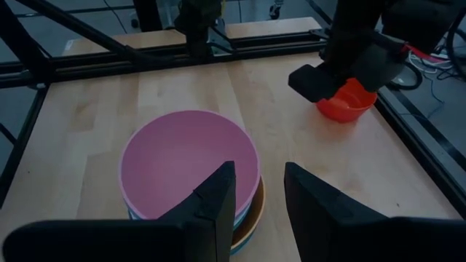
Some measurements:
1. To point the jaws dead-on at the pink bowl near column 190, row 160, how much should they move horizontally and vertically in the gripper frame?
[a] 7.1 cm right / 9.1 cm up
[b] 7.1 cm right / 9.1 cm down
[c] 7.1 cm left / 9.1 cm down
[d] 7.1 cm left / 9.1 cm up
[c]
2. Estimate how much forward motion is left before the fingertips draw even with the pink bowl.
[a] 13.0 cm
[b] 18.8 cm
[b]
